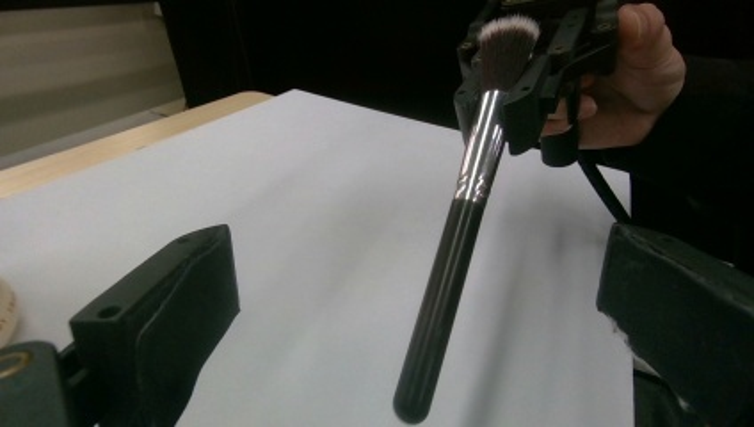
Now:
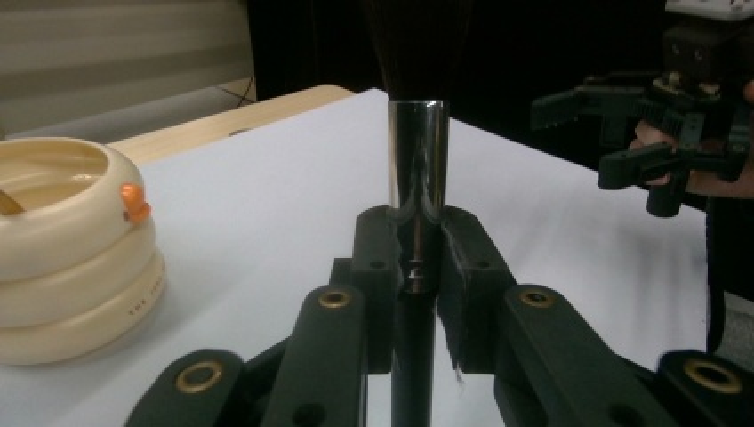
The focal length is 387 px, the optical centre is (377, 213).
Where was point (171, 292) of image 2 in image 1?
[29, 333]
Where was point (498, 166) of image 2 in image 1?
[421, 152]
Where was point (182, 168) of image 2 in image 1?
[63, 191]
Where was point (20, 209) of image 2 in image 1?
out of view
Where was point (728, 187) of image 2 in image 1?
[625, 139]
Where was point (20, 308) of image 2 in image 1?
out of view
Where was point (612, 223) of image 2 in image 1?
[535, 194]
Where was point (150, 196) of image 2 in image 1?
[17, 227]
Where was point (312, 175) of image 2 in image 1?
[217, 183]
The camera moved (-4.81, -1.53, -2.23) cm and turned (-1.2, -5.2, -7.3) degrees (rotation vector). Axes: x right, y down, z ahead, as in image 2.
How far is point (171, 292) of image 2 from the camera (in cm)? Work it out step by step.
Same point in image 1: (29, 333)
Lens distortion: small
Without the rotation = (29, 333) rotated by (1.2, 5.2, 7.3) degrees = (79, 276)
Parallax in x = 79 - 171 = -92 px
Pixels from centre = 79 - 377 = -298 px
Depth = (focal length × move right - pixels from centre × move ahead) / parallax = (387 × (-4.81) - (-298) × (-2.23)) / (-92) = (-1861.47 - 664.54) / (-92) = -2526.01 / (-92) = 27.5 cm
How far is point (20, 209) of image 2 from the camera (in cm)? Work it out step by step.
Same point in image 1: out of view, so can't triangulate
Estimated depth ≈ 17.1 cm
